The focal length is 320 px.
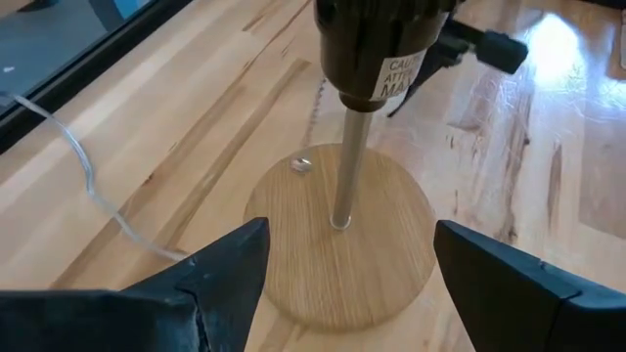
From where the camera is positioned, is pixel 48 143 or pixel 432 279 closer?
pixel 432 279

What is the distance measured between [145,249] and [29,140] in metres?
0.185

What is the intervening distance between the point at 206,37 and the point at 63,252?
0.945ft

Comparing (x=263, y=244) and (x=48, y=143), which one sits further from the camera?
(x=48, y=143)

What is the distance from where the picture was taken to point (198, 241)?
25.9cm

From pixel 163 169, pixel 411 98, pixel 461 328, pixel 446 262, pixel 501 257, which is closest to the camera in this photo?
pixel 501 257

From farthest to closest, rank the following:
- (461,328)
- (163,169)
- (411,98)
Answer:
(411,98)
(163,169)
(461,328)

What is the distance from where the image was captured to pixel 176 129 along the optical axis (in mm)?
322

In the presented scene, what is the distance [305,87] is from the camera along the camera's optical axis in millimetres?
353

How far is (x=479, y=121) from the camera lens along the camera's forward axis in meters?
0.329

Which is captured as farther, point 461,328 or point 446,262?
point 461,328

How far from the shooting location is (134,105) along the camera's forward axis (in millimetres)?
338

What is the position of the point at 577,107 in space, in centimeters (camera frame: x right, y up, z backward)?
(28.5, 7.9, -34.1)

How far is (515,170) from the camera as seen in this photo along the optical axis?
0.297 meters

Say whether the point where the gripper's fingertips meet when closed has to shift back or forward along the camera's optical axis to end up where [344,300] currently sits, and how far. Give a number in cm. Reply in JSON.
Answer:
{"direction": "forward", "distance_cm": 9.5}

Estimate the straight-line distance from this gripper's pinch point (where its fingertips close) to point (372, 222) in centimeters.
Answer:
13.1

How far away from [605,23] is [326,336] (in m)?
0.534

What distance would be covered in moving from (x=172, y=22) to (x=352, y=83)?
1.352 ft

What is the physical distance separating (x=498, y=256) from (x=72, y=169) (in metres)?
0.351

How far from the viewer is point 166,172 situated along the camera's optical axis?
294 mm

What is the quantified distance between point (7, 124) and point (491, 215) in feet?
1.511

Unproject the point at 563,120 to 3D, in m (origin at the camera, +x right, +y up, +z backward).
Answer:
(0.262, 0.062, -0.331)

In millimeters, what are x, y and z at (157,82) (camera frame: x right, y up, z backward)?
(-179, 110, -356)

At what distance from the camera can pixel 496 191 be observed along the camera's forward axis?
0.935 feet

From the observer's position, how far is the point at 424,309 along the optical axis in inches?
9.03

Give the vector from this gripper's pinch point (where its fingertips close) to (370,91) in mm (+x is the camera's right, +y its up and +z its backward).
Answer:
(7, 47, 9)

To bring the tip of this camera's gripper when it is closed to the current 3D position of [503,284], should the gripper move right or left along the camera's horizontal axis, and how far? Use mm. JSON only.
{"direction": "right", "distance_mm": 32}
